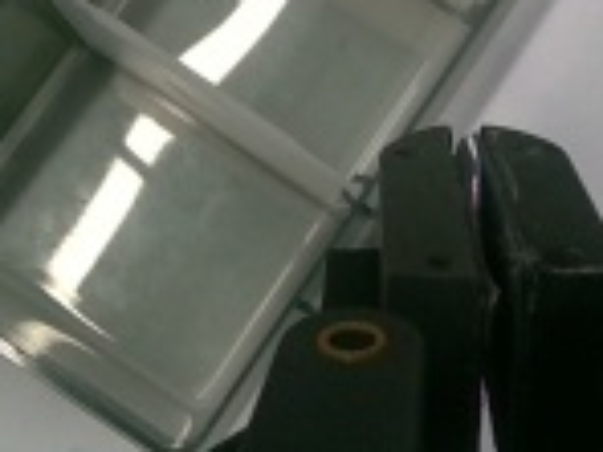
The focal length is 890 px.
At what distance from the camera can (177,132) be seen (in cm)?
17.9

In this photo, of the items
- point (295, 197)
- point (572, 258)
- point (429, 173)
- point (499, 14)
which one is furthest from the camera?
point (295, 197)

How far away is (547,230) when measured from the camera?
0.278 feet

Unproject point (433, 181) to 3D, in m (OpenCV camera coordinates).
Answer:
(0.015, -0.005, 0.099)

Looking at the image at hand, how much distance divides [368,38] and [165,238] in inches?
2.28

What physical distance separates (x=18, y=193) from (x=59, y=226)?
1.0 cm

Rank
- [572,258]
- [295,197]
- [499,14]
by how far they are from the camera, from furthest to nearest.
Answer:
1. [295,197]
2. [499,14]
3. [572,258]

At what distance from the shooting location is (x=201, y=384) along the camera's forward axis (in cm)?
17.7

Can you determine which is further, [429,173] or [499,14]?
[499,14]

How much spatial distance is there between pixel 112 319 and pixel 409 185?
9.6 centimetres

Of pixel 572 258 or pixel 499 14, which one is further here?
pixel 499 14

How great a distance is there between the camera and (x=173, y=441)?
5.38 inches

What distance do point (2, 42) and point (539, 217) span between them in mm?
100

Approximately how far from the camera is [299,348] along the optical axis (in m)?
0.07

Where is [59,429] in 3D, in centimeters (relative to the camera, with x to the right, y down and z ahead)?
(-4.6, 3.9, 17.7)

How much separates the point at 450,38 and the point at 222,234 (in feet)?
0.20

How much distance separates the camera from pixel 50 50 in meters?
0.17

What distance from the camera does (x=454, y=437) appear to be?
8.2cm

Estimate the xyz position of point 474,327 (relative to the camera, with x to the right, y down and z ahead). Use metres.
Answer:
(0.016, 0.009, 0.080)

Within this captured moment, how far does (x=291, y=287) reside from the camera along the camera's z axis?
177 millimetres

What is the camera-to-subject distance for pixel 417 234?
87mm
